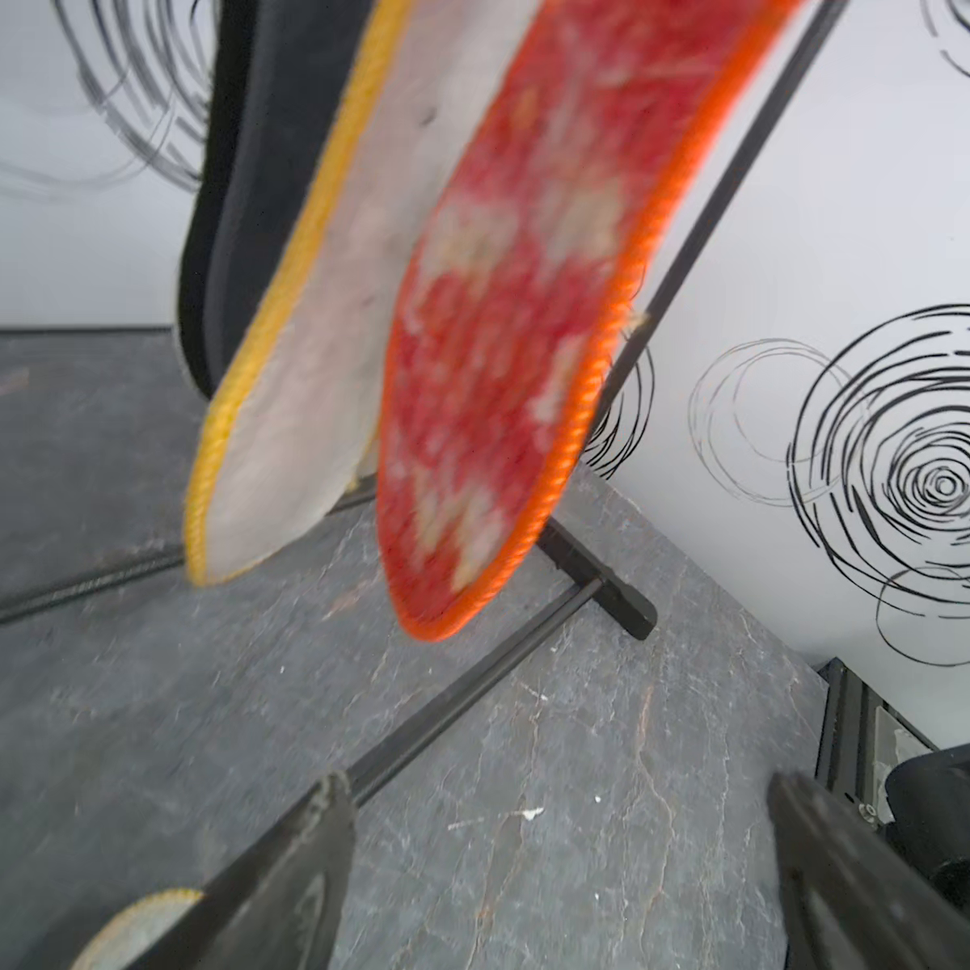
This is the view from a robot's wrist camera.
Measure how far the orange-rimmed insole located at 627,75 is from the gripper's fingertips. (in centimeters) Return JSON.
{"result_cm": 12.4}

